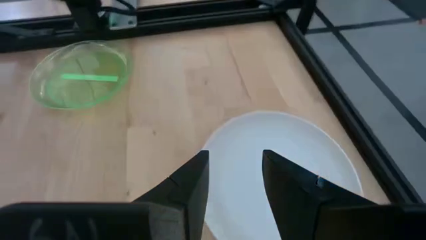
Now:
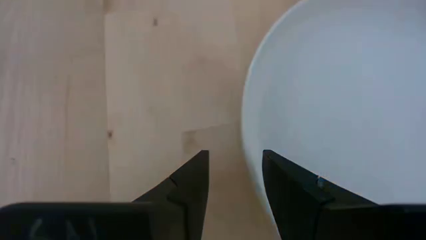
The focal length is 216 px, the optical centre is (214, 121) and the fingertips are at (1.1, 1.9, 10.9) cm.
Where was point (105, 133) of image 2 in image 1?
[125, 191]
